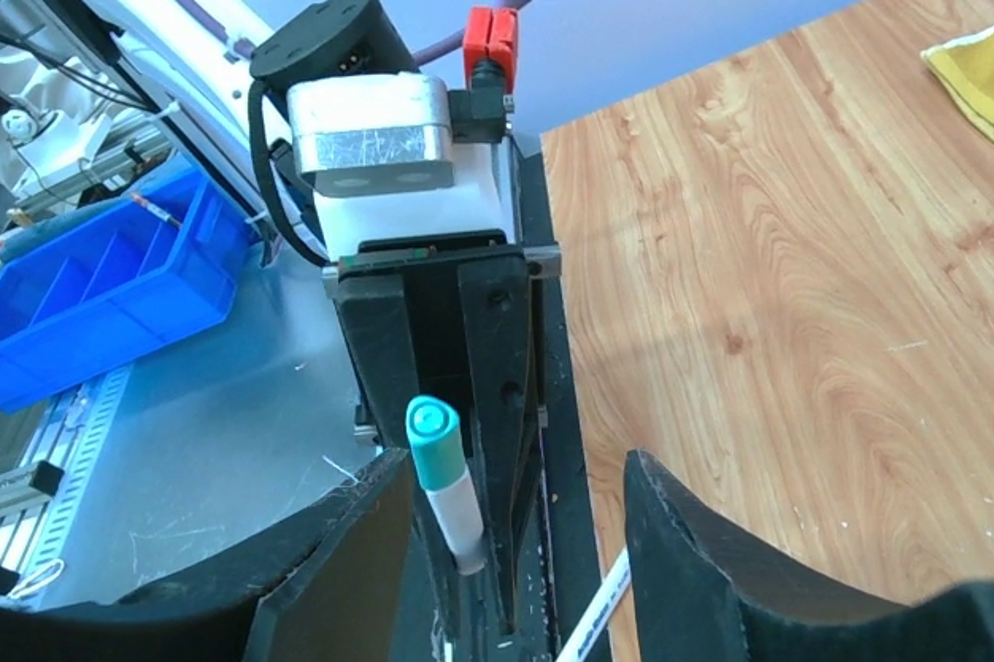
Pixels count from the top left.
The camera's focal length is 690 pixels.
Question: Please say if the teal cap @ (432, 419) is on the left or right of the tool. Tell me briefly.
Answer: In this image, the teal cap @ (432, 419) sits on the gripper's left.

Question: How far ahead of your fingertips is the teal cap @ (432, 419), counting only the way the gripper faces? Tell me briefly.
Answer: The remaining forward travel before the fingers are even with the teal cap @ (432, 419) is 14mm.

